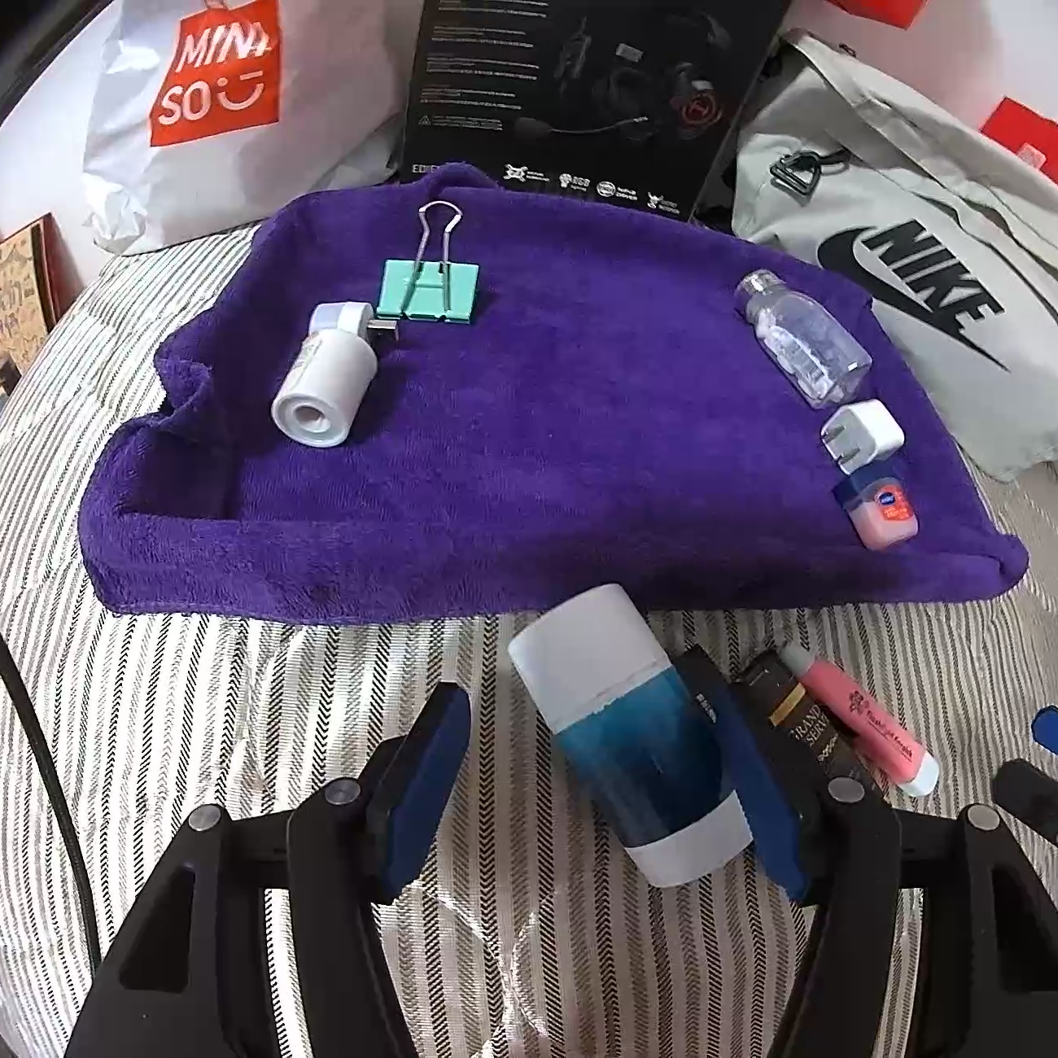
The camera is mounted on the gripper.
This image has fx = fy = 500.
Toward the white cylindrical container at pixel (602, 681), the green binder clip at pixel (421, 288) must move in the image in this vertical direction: down.
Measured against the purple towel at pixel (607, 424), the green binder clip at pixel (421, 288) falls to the left in the image.
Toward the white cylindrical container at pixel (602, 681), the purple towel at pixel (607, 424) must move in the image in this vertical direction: down.
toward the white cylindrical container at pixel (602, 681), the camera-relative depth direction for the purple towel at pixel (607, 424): closer
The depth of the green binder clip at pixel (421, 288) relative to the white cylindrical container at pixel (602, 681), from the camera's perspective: farther.
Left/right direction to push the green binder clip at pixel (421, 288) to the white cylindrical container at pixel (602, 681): right.
